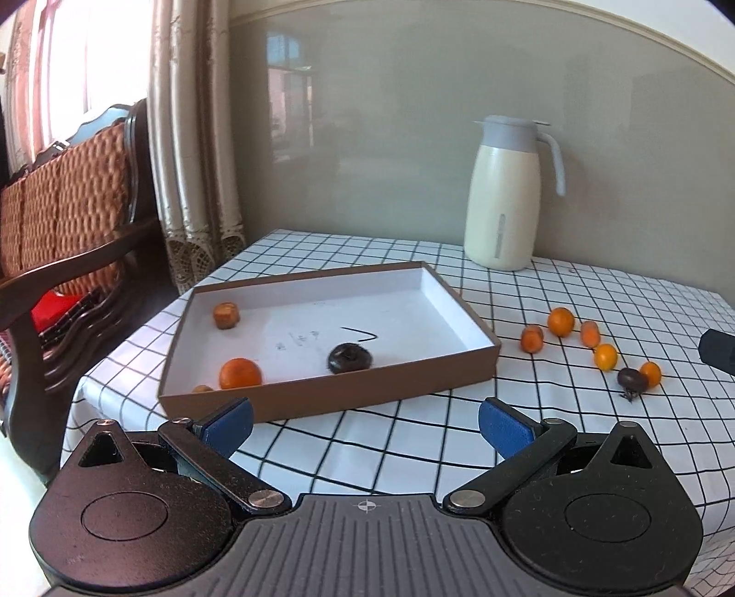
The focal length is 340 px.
(1) Along the viewing direction, how far away is the surface at column 94, row 388?
Solution: Approximately 31.0cm
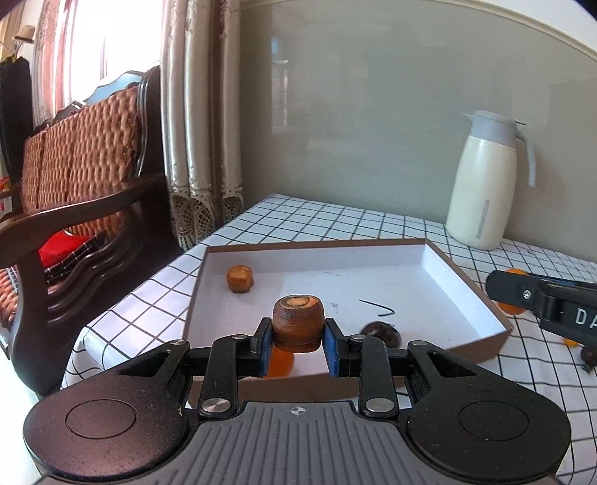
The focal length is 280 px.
(2) Along the viewing direction, how far away is the surface at column 141, row 362?
Solution: Approximately 7.6cm
